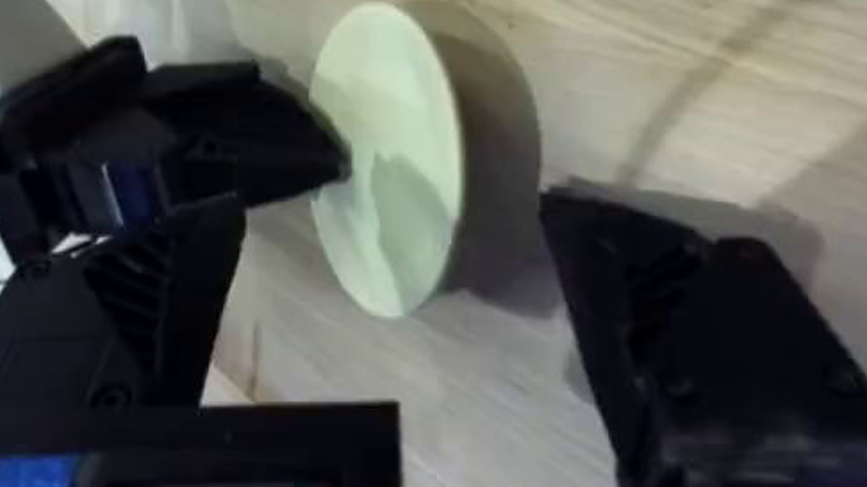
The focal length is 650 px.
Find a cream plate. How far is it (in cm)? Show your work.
Position in the image: (386, 216)
Edge pixels: (385, 4), (390, 316)
Apparent span = sqrt((390 - 385)^2 + (316 - 4)^2) = 312 px
True span ≈ 11.4 cm
Depth = focal length * true span / apparent span = 650 * 11.4 / 312 = 23.8 cm
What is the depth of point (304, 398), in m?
0.321
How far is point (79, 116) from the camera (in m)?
0.260
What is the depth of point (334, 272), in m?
0.276
